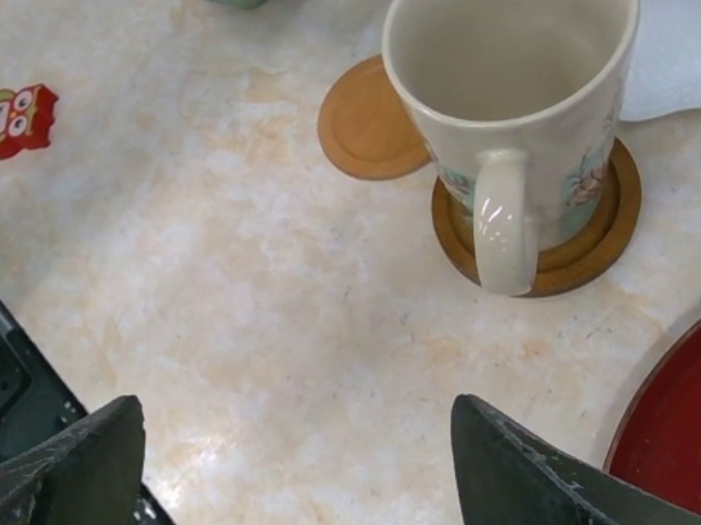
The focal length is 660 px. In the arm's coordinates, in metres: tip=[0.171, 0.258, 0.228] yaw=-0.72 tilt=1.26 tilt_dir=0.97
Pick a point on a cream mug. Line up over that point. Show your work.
Cream mug: pixel (510, 28)
Where the gripper would land: (446, 501)
Error right in the picture: about 0.058 m
Error up in the picture: about 0.188 m
Picture right, in the arm's axes = (cos(yaw), sin(yaw)) = (cos(-0.72), sin(-0.72)) = (0.752, -0.659)
Picture up, in the arm's axes = (-sin(yaw), cos(yaw)) = (0.659, 0.752)
Move = error right * picture right + error up * picture up = 0.058 * (0.752, -0.659) + 0.188 * (0.659, 0.752) = (0.168, 0.103) m
Target = tip + move = (0.171, 0.258) + (0.168, 0.103) = (0.339, 0.361) m
Length of the move = sqrt(0.168^2 + 0.103^2) = 0.197 m
Lined up before moving (within 0.02 m)? 0.197 >= 0.02, so no
